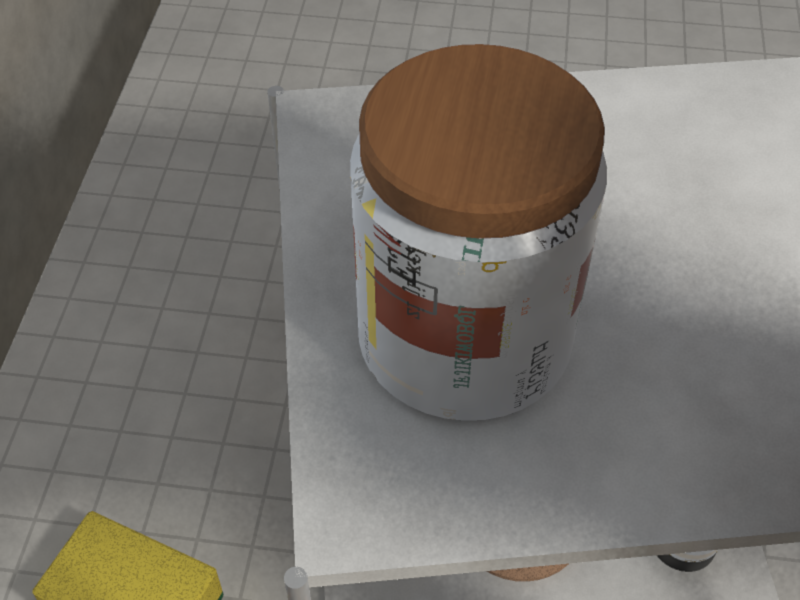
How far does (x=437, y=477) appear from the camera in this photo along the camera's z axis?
401mm

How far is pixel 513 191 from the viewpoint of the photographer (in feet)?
1.076

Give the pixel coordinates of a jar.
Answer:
(474,227)

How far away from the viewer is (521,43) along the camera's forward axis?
106.1cm

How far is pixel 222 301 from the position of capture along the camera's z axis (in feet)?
2.835

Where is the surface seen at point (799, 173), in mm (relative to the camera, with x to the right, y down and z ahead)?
(181, -57, 497)

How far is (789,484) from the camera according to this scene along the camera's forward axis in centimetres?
39.9

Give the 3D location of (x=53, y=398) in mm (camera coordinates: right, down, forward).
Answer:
(-255, 73, 808)

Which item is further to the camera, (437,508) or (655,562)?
(655,562)

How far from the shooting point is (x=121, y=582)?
67.8 centimetres

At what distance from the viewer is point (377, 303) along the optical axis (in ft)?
1.247

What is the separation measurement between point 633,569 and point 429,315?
1.363 ft

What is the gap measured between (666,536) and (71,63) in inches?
39.50

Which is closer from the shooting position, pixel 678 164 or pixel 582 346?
pixel 582 346

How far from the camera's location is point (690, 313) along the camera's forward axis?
0.448 meters

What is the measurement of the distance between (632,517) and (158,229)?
608 millimetres

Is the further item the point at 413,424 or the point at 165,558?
the point at 165,558

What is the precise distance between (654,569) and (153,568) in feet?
1.053
